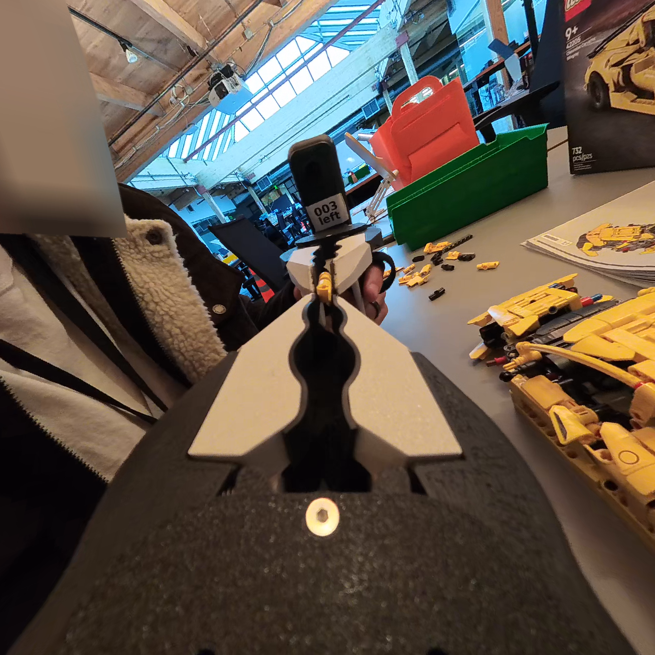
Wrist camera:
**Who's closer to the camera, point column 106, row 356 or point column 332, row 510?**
point column 332, row 510

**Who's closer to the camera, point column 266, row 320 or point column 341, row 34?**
point column 266, row 320

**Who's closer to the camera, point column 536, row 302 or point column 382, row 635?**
point column 382, row 635

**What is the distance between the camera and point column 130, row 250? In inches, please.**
~9.5 in

